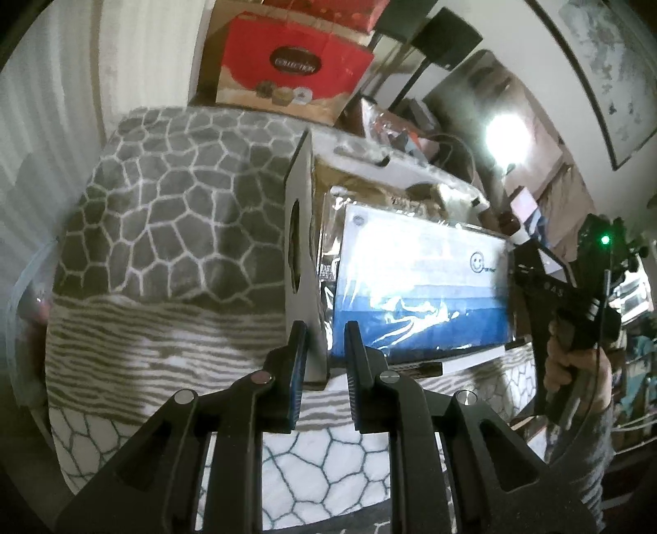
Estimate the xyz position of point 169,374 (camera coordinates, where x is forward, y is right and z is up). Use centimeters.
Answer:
(13.1, -10.1, -7.1)

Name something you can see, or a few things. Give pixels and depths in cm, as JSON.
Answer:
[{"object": "grey blanket", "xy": [173, 214], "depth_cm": 17.5}, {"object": "white cardboard box", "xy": [306, 263], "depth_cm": 14.4}]

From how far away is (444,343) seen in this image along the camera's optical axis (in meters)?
0.16

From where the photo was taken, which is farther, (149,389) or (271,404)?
(149,389)

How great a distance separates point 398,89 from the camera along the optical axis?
2.917 feet

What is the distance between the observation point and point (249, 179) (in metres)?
0.22

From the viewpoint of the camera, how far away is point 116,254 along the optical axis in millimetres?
144

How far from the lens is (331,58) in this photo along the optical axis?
1.383 ft

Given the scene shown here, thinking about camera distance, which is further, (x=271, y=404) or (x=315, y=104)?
(x=315, y=104)

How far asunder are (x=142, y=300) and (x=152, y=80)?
1.185 feet

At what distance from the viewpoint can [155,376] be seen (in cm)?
12.6

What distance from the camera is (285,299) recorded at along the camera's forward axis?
0.605 ft

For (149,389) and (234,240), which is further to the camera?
(234,240)

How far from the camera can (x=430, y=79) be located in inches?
32.34

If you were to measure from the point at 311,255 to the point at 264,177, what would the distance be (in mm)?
124

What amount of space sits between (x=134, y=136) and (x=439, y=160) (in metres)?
0.82

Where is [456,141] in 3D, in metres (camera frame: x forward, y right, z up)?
(0.706, 0.443, 0.416)

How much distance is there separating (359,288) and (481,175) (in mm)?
678
